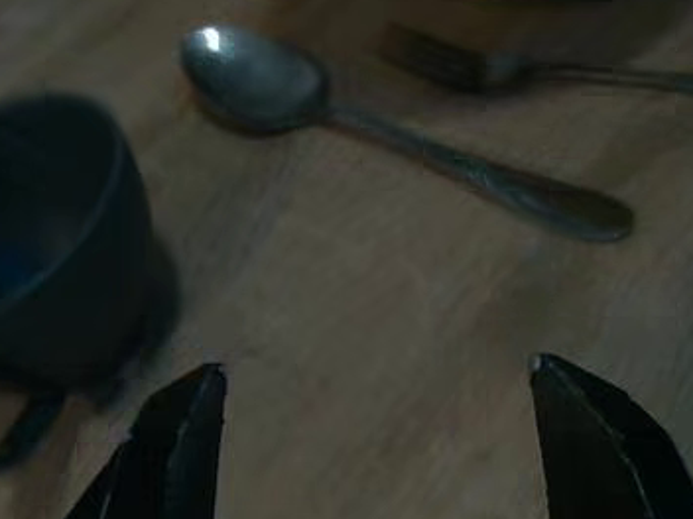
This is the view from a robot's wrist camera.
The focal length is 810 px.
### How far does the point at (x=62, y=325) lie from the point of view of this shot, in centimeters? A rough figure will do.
about 20cm

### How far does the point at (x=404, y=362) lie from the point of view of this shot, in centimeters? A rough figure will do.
about 22cm

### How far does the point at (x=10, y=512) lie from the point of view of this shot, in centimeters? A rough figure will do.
about 23cm

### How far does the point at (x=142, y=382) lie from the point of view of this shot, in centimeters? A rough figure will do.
about 24cm

